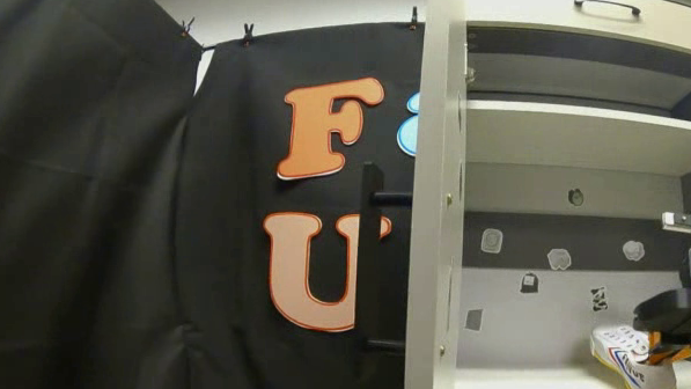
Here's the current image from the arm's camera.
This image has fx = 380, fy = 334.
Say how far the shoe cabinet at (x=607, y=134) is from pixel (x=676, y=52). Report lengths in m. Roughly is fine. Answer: 0.25
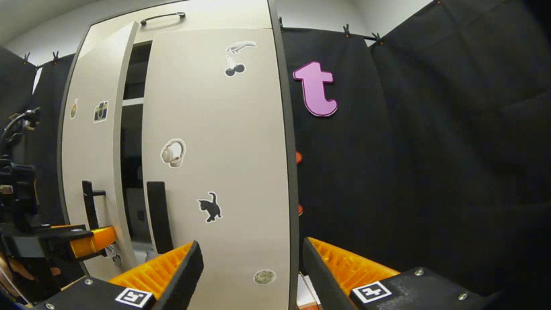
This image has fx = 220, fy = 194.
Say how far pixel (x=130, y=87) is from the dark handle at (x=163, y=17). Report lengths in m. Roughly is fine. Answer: 0.35
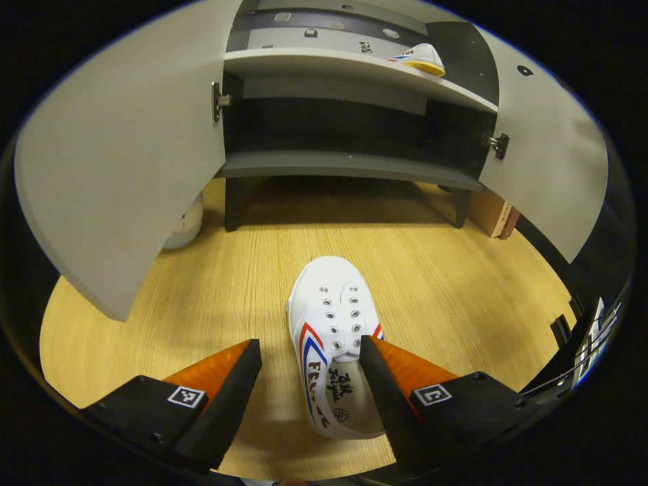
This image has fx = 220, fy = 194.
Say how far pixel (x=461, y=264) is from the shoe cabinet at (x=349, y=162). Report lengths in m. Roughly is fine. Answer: 0.29
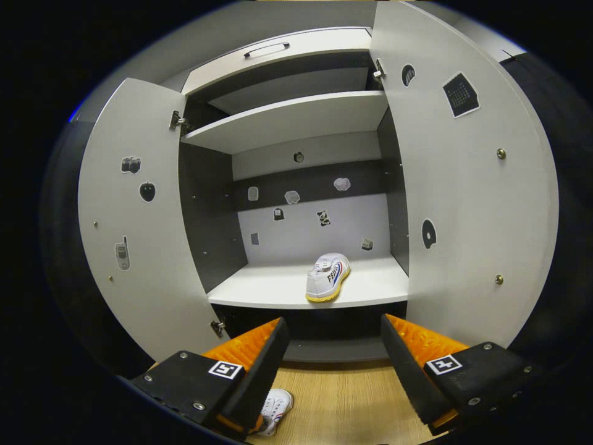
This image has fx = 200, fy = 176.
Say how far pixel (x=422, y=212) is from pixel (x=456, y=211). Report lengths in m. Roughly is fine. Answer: 0.09
